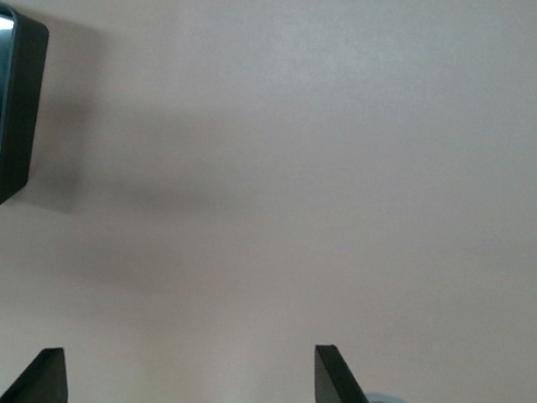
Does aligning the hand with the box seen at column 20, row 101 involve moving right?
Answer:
no
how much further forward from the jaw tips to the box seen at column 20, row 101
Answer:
0.352 m
